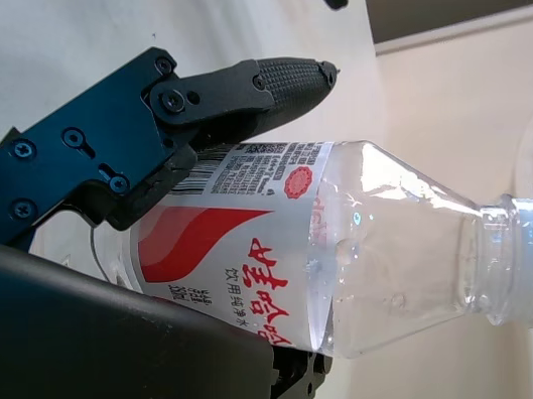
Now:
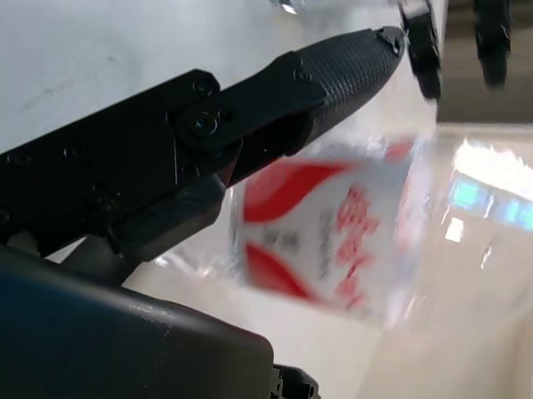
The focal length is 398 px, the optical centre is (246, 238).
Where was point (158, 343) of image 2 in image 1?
on the gripper
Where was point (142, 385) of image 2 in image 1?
on the gripper
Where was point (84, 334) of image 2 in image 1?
on the gripper
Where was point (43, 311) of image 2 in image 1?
on the gripper
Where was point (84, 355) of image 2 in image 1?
on the gripper
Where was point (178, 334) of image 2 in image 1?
on the gripper
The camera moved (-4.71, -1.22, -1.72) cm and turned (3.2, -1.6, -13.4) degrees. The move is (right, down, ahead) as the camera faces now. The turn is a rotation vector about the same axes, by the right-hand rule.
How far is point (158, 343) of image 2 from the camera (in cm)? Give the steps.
Same point in image 1: it moves with the camera, so can't triangulate
Depth ~ 6.5 cm
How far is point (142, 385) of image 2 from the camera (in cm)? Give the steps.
Same point in image 1: it moves with the camera, so can't triangulate
Depth ~ 6.3 cm
